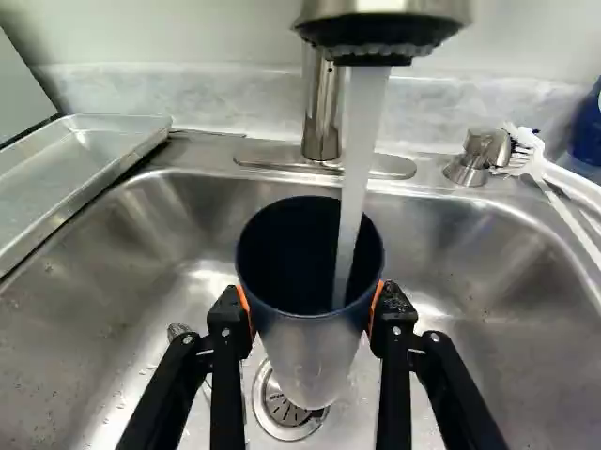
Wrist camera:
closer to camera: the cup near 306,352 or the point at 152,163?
cup near 306,352
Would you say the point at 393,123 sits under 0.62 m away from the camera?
Yes.
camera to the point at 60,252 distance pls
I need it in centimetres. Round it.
24
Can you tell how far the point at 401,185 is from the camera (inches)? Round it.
11
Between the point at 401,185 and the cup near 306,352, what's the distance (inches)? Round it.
10
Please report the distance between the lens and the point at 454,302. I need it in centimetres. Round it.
36
